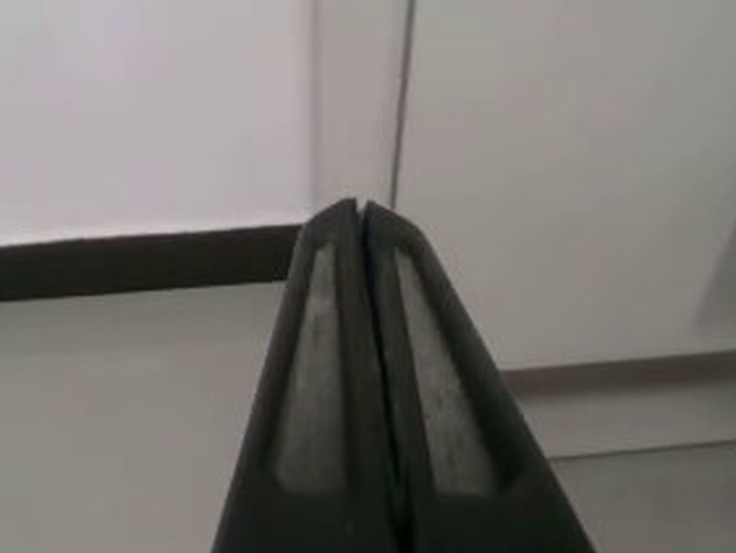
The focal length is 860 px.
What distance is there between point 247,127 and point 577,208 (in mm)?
295

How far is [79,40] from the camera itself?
2.019ft

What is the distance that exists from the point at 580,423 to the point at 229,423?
0.931 ft

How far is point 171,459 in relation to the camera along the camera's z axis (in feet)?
2.18

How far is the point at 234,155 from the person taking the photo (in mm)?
705

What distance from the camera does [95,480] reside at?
0.64 meters

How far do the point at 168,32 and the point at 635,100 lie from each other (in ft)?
1.12

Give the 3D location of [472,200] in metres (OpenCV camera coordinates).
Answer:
(0.058, -0.043, 0.492)

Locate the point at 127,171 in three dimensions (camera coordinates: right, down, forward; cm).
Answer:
(-20.1, -8.7, 69.3)

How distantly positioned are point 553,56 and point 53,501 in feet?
1.56

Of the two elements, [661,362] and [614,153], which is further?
[661,362]

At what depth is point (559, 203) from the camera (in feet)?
1.67

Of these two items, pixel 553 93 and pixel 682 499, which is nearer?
pixel 553 93

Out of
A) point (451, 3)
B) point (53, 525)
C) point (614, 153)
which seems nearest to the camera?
point (451, 3)

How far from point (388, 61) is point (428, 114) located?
3.8 cm

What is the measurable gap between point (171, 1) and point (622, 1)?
13.07 inches

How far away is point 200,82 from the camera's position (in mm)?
657

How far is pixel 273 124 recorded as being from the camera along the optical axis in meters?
0.69

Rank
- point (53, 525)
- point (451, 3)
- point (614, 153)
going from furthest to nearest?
point (53, 525)
point (614, 153)
point (451, 3)

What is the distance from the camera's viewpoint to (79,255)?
28.57 inches

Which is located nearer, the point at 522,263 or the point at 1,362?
the point at 522,263

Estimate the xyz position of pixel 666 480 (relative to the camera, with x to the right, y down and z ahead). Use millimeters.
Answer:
(237, 164, 709)

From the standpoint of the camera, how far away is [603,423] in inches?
28.22
